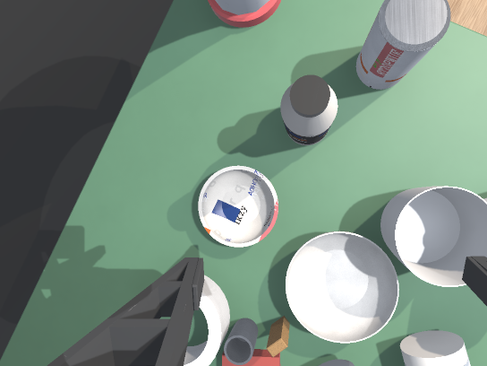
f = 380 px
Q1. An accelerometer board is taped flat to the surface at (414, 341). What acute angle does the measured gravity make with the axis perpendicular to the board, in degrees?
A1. 90°

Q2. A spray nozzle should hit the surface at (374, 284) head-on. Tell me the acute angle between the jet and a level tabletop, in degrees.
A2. 58°

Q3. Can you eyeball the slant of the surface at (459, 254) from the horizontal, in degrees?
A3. 87°

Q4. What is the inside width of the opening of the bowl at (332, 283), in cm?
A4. 11.1 cm

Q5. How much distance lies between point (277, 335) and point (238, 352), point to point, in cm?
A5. 5.4 cm

